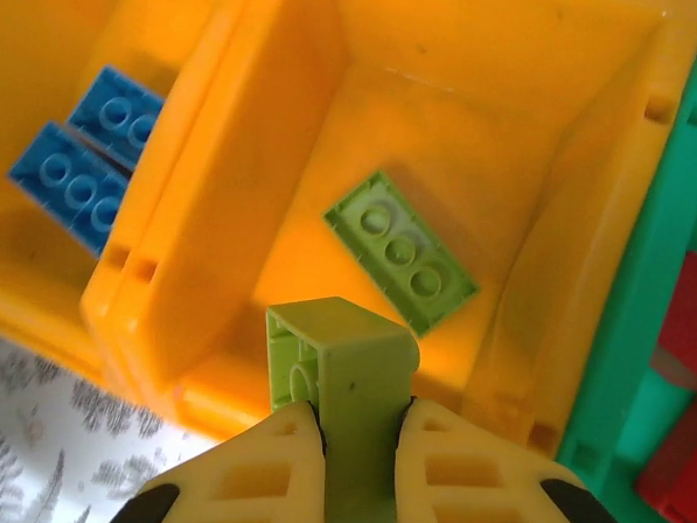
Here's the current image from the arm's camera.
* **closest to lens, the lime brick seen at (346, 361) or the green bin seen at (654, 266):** lime brick
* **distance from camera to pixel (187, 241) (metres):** 0.132
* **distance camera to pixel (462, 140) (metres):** 0.194
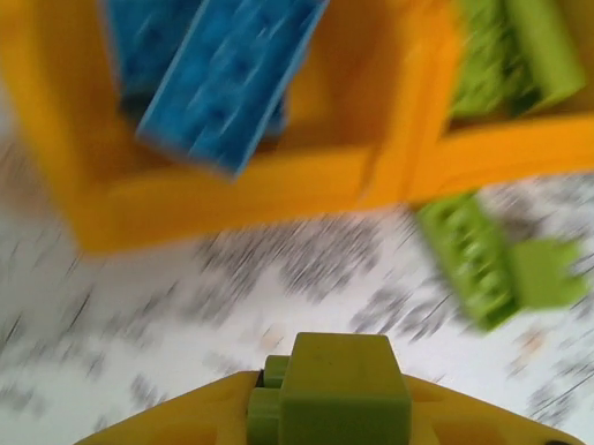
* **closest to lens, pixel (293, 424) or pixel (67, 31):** pixel (293, 424)
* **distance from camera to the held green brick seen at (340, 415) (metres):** 0.065
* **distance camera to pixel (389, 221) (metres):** 0.209
